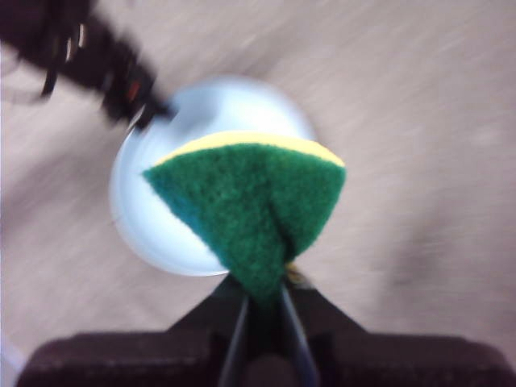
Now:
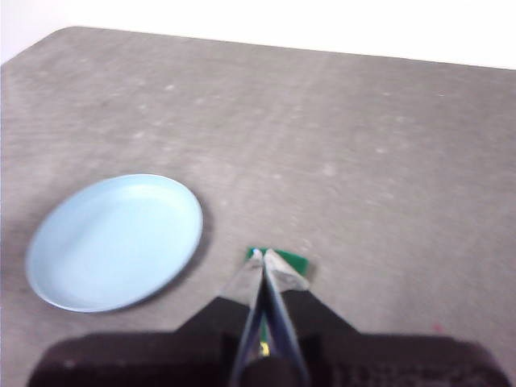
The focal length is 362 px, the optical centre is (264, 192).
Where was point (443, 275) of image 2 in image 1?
out of view
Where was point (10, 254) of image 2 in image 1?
[104, 172]
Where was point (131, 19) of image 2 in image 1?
out of view
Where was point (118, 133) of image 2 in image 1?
[222, 36]
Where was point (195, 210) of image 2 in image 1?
hidden
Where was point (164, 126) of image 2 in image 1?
[276, 35]
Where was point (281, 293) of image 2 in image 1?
on the gripper
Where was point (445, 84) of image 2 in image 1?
out of view
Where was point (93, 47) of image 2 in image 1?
out of view
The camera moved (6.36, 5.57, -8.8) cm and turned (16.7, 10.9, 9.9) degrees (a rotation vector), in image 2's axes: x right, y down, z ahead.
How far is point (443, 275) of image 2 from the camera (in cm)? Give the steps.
Same point in image 1: out of view, so can't triangulate
Estimated depth: about 39.5 cm
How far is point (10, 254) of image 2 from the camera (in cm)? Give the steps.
Same point in image 1: (104, 172)
Lens distortion: small
Corrected for the turn = (104, 172) rotated by (-16.7, -10.9, -9.9) degrees = (12, 322)
Parallax in y = 322 - 254 = 68 px
Pixels from centre = 322 - 192 = 130 px
Depth = (focal length * move down - pixels from centre * move ahead) / parallax = (362 * 5.57 - 130 * (-8.8)) / 68 = (2016.34 - (-1144)) / 68 = 3160.34 / 68 = 46.5 cm
